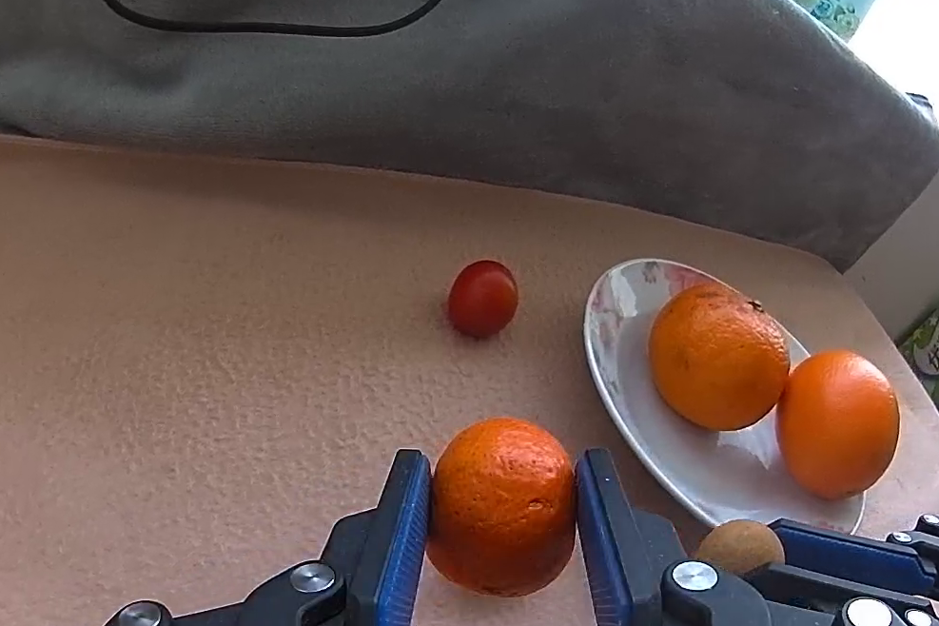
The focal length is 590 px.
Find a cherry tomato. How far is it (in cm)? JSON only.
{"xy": [479, 303], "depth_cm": 24.4}
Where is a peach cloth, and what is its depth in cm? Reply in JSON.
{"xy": [51, 385], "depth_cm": 15.3}
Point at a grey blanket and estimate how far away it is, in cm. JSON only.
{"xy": [596, 54], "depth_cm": 26.2}
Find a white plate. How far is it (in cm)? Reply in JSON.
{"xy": [723, 475], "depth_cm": 25.4}
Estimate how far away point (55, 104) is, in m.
0.196
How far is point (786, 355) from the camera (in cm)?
25.0
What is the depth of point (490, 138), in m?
0.280
